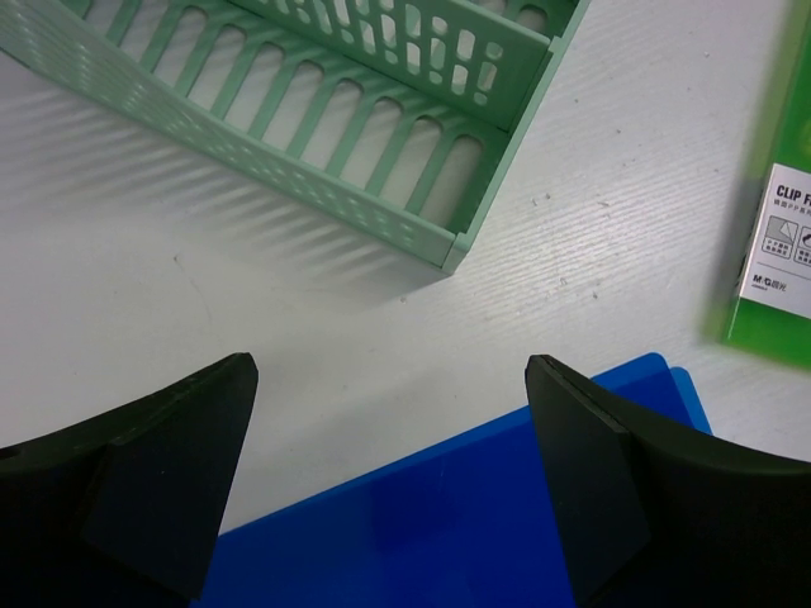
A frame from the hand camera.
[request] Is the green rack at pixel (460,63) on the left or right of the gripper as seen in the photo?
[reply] right
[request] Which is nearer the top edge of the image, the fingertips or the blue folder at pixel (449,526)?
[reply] the fingertips
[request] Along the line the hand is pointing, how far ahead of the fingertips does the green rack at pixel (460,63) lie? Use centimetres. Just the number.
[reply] 13.7
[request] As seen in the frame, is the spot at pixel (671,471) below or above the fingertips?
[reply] below
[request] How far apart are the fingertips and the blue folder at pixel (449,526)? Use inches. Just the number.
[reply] 5.6
